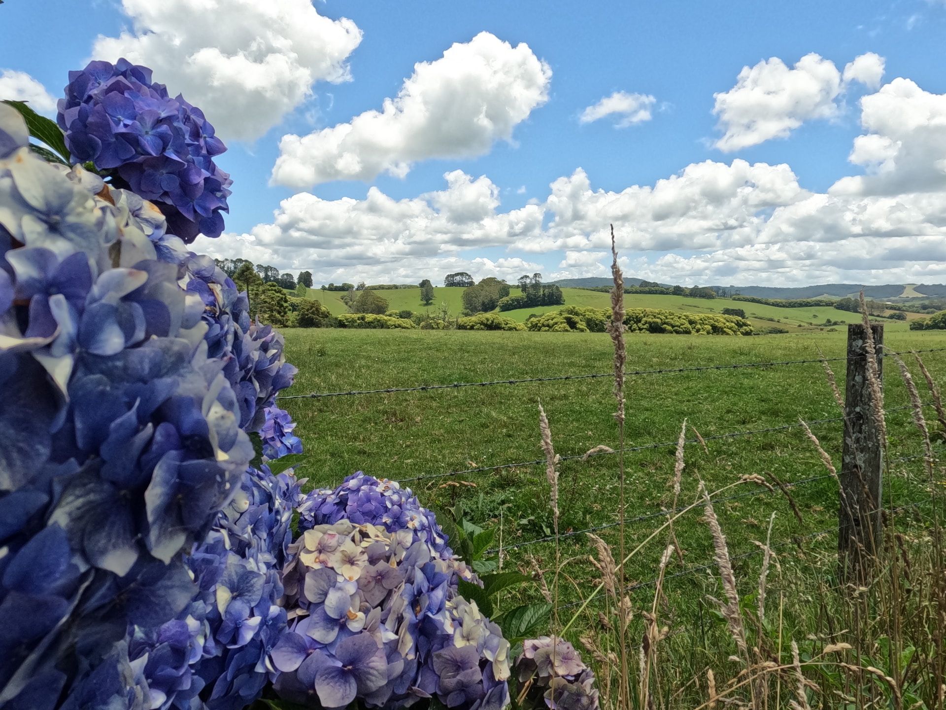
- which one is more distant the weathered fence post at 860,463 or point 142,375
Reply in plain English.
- The weathered fence post at 860,463, by depth.
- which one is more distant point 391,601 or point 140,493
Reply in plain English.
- Point 391,601, by depth.
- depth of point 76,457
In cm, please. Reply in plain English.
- 77.2 cm.
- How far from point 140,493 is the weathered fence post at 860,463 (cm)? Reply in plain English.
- Best guess: 272.8 cm.
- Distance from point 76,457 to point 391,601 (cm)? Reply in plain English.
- Close to 56.4 cm.
